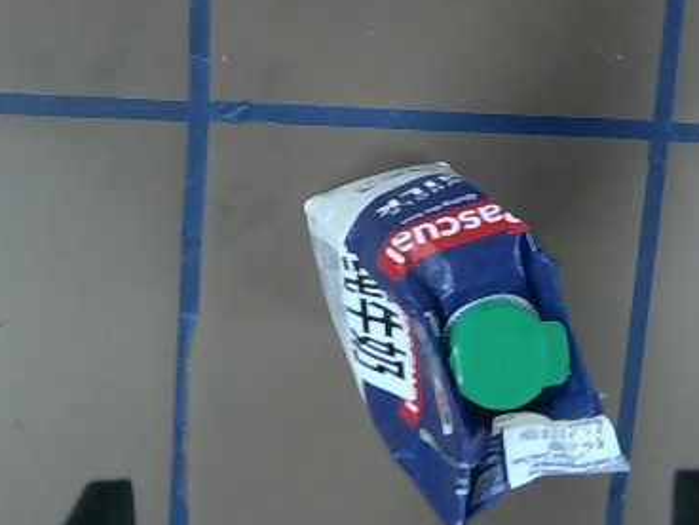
[request] How far does the hand need to go straight ahead to be even with the green cap located at x=508, y=354, in centimeters? Leave out the unit.
[reply] 9.6
[request] I need to center on the green cap located at x=508, y=354. Shift left or right?
[reply] right
